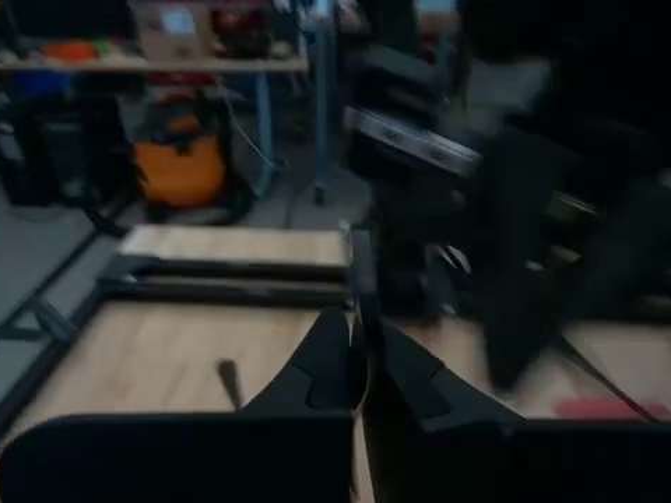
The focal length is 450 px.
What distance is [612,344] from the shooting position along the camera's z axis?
1.655 ft

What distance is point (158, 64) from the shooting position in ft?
7.745

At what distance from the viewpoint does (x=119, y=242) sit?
2301mm

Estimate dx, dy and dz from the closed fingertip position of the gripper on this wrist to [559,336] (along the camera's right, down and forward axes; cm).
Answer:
(5.7, 0.4, 2.0)

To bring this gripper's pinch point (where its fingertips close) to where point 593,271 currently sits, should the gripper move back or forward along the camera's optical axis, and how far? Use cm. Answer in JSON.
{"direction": "forward", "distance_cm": 2.6}

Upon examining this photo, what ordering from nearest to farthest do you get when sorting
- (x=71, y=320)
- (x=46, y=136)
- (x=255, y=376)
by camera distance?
1. (x=255, y=376)
2. (x=71, y=320)
3. (x=46, y=136)

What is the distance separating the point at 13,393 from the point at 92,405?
0.075 m

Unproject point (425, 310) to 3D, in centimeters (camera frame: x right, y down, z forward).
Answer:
(10.3, 6.9, 52.6)

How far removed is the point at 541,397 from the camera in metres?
0.442

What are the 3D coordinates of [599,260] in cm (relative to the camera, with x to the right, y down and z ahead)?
(7.8, 0.3, 13.7)

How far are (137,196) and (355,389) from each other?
289.7 centimetres

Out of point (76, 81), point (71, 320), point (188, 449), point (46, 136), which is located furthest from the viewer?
point (76, 81)

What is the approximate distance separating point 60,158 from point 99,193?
0.272 m

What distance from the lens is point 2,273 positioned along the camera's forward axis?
6.723ft

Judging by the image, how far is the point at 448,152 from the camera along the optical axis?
17.3 centimetres

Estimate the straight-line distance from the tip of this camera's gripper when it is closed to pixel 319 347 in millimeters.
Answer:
29

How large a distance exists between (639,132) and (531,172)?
0.132 feet

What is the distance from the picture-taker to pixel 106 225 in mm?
2376

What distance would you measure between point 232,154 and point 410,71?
2.915 m

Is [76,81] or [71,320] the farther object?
[76,81]

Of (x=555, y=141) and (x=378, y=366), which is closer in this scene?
(x=378, y=366)

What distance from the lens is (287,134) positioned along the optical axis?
3428mm

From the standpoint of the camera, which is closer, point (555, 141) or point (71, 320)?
point (555, 141)

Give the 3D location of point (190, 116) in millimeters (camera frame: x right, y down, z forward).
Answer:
(-778, -724, 2403)

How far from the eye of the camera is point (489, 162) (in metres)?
0.154

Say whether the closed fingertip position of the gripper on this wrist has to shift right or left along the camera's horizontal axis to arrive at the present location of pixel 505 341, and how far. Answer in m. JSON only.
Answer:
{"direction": "right", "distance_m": 0.043}

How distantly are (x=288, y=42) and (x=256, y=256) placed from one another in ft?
7.288
